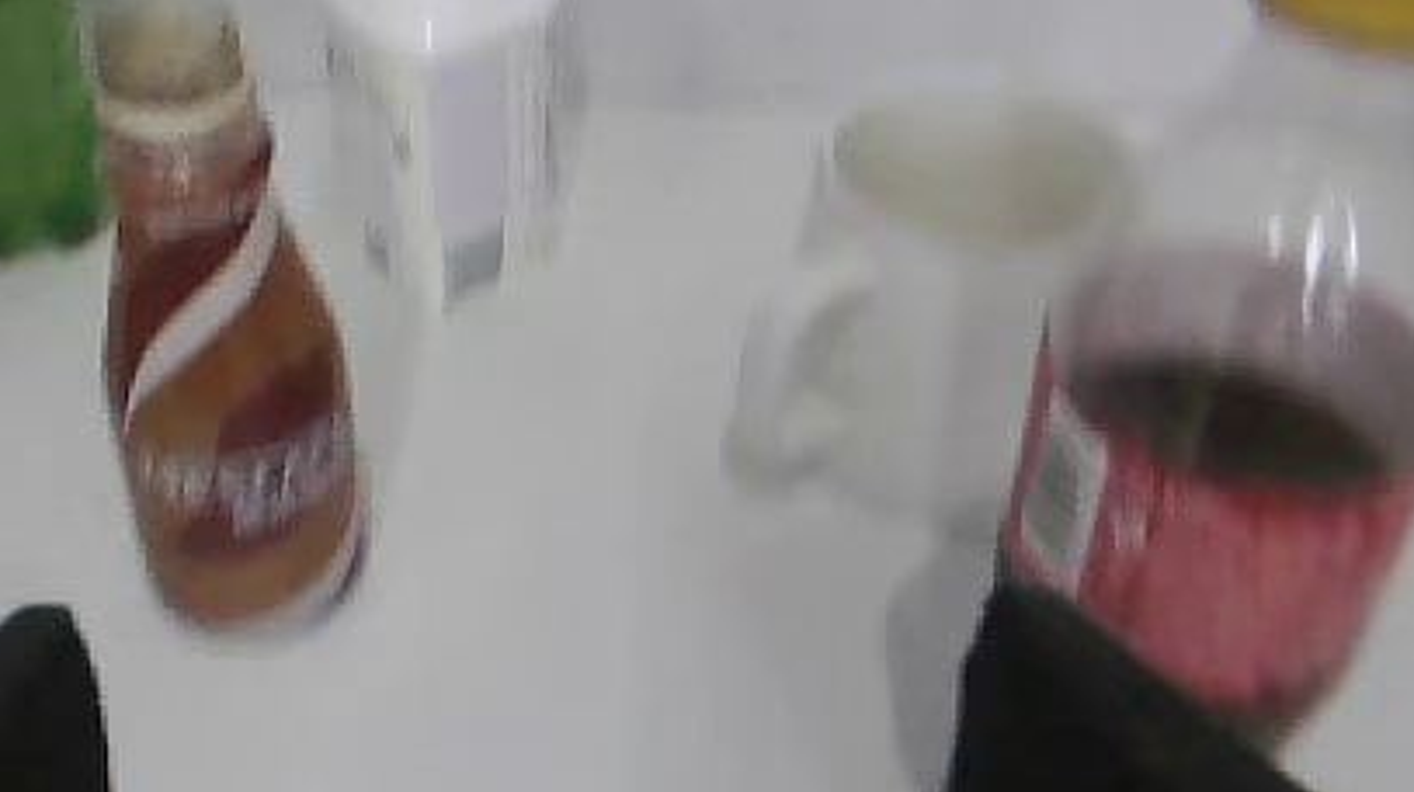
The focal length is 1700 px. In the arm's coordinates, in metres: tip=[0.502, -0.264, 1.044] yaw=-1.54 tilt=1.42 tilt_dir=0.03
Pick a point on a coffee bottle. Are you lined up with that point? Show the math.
Coffee bottle: pixel (224, 349)
Spot straight below the gripper: below the picture
Error right in the picture ≈ -0.060 m
Error up in the picture ≈ 0.193 m
Picture right, in the arm's axes = (cos(yaw), sin(yaw)) = (cos(-1.54), sin(-1.54)) = (0.031, -1.000)
Picture up, in the arm's axes = (-sin(yaw), cos(yaw)) = (1.000, 0.031)
Move = error right × picture right + error up × picture up = -0.060 × (0.031, -1.000) + 0.193 × (1.000, 0.031) = (0.191, 0.066) m
Goal = tip + move = (0.502, -0.264) + (0.191, 0.066) = (0.693, -0.198) m
Distance to move = √(0.191² + 0.066²) = 0.202 m
Lined up (within 0.02 m)? 0.202 ≥ 0.02, so no
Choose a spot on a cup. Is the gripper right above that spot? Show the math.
Cup: pixel (957, 210)
Spot straight below the gripper: below the picture
Error right in the picture ≈ 0.103 m
Error up in the picture ≈ 0.276 m
Picture right, in the arm's axes = (cos(yaw), sin(yaw)) = (cos(-1.54), sin(-1.54)) = (0.031, -1.000)
Picture up, in the arm's axes = (-sin(yaw), cos(yaw)) = (1.000, 0.031)
Move = error right × picture right + error up × picture up = 0.103 × (0.031, -1.000) + 0.276 × (1.000, 0.031) = (0.279, -0.094) m
Goal = tip + move = (0.502, -0.264) + (0.279, -0.094) = (0.781, -0.358) m
Distance to move = √(0.279² + (-0.094)²) = 0.294 m
Lined up (within 0.02 m)? 0.294 ≥ 0.02, so no
